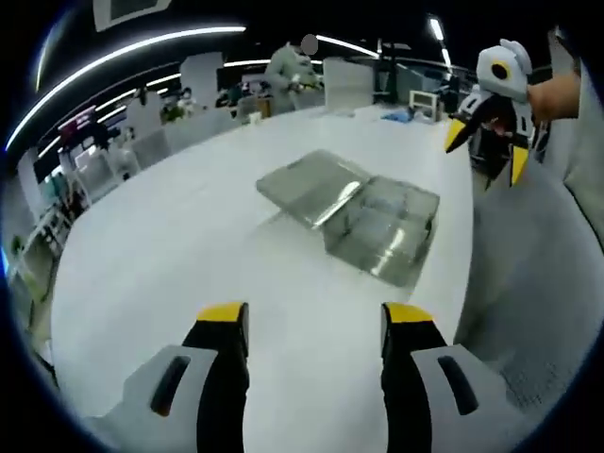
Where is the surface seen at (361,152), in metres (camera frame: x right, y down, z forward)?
(0.151, -0.197, 0.552)

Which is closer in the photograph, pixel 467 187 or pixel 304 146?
pixel 467 187

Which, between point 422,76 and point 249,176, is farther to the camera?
point 422,76

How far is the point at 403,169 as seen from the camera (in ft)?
1.492

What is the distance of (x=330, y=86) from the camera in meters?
1.058

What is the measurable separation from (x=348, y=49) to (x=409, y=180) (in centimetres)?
530.4

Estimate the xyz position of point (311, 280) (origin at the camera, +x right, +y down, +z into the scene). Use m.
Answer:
(0.002, 0.072, 0.230)

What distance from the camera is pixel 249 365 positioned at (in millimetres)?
149

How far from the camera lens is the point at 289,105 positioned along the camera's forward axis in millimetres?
1441

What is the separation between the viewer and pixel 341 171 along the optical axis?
13.63 inches

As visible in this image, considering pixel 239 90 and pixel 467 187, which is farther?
pixel 239 90

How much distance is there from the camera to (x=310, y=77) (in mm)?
1375

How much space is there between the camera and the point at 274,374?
14.4 cm

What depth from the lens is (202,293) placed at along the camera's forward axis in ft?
0.716

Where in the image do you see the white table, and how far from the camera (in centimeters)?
(170, 245), 29.1 centimeters

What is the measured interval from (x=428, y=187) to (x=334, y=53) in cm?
523.7

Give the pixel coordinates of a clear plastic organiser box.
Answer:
[385, 223]

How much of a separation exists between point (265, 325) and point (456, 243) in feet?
0.949

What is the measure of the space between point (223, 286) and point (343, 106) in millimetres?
1370
